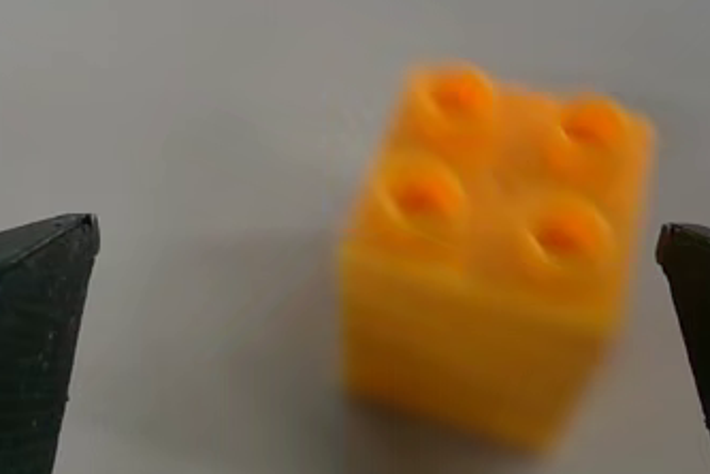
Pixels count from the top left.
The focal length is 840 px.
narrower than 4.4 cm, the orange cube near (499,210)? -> yes
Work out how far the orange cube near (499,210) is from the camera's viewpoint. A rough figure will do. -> roughly 10 cm
